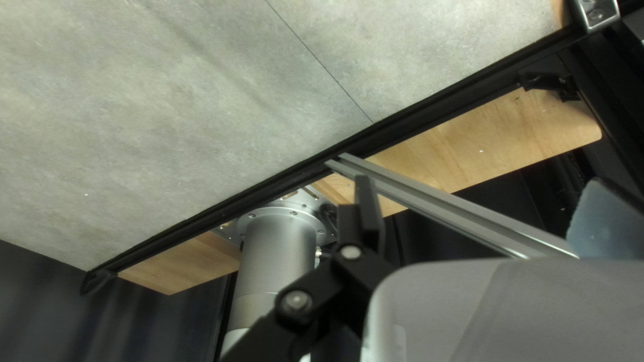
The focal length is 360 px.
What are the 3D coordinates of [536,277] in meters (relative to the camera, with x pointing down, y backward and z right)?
(0.020, -0.077, 0.047)

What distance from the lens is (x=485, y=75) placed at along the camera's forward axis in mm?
298

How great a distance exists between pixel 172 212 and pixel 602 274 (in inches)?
19.11

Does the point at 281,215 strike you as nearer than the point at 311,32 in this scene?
No

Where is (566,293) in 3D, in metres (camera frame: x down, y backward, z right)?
(0.022, -0.073, 0.050)

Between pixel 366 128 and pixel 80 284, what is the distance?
591 mm

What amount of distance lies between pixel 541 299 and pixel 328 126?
296mm

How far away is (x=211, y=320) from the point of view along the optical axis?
2.687 feet

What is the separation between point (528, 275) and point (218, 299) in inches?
34.14

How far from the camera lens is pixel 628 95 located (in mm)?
227

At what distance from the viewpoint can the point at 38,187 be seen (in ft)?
1.508

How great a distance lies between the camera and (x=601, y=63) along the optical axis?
0.811 ft

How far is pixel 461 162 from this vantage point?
393 mm

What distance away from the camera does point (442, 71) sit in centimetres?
30.2

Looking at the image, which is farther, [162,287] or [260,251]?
[162,287]

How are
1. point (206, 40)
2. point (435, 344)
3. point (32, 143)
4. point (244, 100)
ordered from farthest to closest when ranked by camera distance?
point (32, 143) > point (244, 100) > point (206, 40) > point (435, 344)

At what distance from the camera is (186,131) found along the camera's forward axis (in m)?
0.372

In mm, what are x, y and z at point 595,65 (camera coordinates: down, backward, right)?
(-81, -248, 190)

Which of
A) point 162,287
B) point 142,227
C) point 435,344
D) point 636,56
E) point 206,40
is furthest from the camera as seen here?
point 162,287

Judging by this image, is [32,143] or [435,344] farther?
[32,143]

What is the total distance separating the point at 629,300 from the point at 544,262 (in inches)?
0.61

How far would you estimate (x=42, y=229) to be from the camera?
0.539 m
